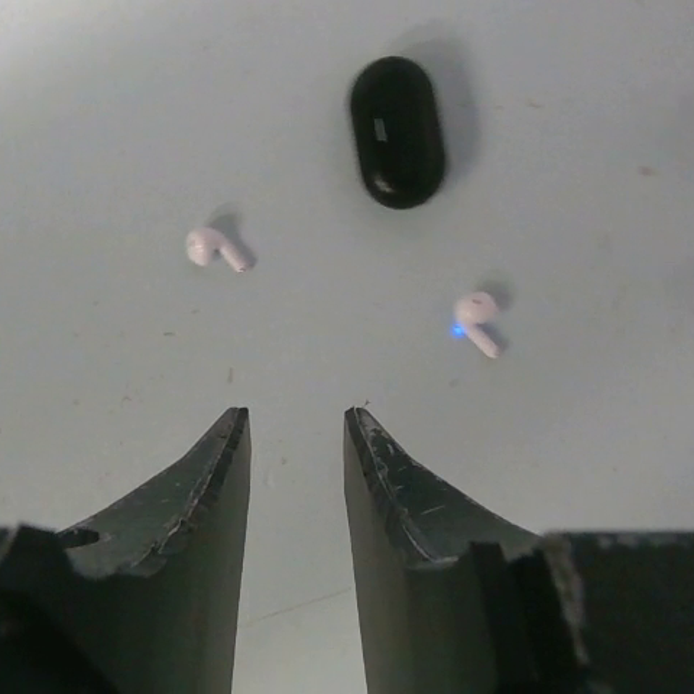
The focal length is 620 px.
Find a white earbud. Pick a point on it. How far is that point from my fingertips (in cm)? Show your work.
Where the fingertips would meet: pixel (296, 421), depth: about 14.9 cm
White earbud: pixel (206, 239), depth: about 30.1 cm
Ahead = object depth - fingertip depth = 30.1 - 14.9 = 15.2 cm
Right of the fingertips: about -4.4 cm
Down from the fingertips: about -7.0 cm
Straight-line distance = sqrt(ahead^2 + right^2 + down^2) = sqrt(15.2^2 + (-4.4)^2 + (-7.0)^2) = 17.3 cm
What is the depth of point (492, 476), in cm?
29.3
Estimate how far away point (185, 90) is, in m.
0.306
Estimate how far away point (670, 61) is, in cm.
27.3
